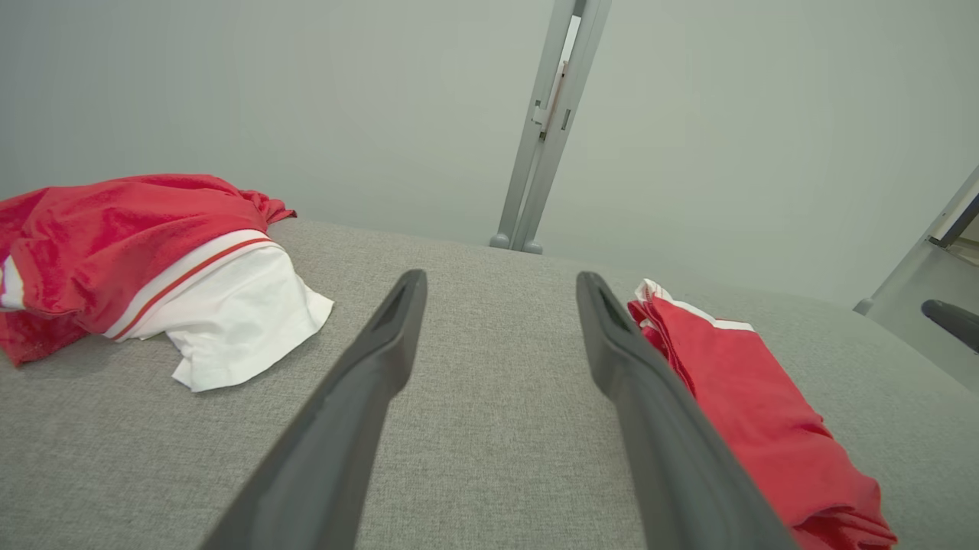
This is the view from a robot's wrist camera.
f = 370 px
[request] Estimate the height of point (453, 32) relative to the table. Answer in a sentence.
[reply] It's 190mm up.
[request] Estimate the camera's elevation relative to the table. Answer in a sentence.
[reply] It's 205mm up.
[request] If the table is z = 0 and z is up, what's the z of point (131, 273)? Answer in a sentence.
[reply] It's 43mm up.
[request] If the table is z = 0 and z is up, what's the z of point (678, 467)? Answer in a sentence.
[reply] It's 154mm up.
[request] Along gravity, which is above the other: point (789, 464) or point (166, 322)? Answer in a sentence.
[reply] Point (789, 464) is higher.
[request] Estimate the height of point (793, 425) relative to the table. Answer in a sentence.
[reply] It's 33mm up.
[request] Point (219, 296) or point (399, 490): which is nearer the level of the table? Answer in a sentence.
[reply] Point (399, 490) is lower.
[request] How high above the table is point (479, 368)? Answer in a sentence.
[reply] It's 0mm up.
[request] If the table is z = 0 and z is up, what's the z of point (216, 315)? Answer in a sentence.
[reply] Its height is 23mm.
